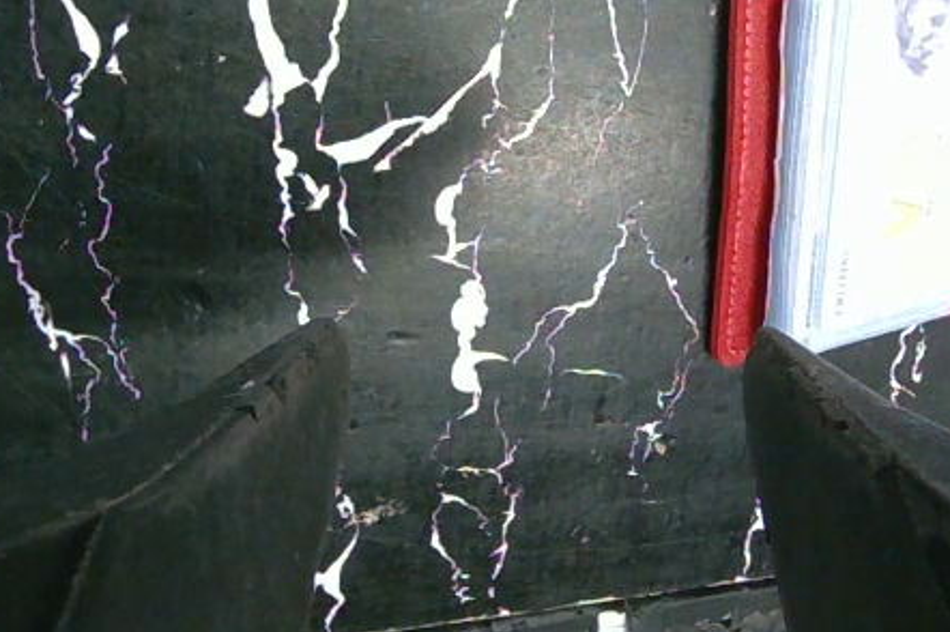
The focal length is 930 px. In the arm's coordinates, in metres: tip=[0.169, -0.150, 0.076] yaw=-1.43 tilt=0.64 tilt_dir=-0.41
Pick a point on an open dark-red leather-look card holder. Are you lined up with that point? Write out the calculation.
Open dark-red leather-look card holder: at (746, 134)
Spot straight below the gripper: (443, 220)
Error right in the image: about 0.071 m
Error up in the image: about 0.015 m
Image right, in the arm's axes = (cos(yaw), sin(yaw)) = (cos(-1.43), sin(-1.43)) = (0.140, -0.990)
Image up, in the arm's axes = (-sin(yaw), cos(yaw)) = (0.990, 0.140)
Move = error right * image right + error up * image up = 0.071 * (0.140, -0.990) + 0.015 * (0.990, 0.140) = (0.025, -0.068) m
Target = tip + move = (0.169, -0.150) + (0.025, -0.068) = (0.194, -0.218) m
Distance to move = sqrt(0.025^2 + (-0.068)^2) = 0.072 m
Lined up (within 0.02 m)? 0.072 >= 0.02, so no
